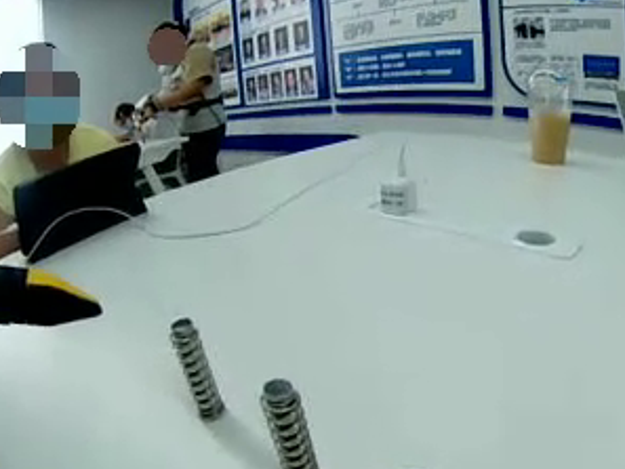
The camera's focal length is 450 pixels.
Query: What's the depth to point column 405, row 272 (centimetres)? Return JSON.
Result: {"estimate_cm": 36.7}
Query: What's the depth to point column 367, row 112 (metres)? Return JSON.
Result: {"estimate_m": 2.828}
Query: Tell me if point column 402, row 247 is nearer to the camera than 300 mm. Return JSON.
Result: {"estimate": false}
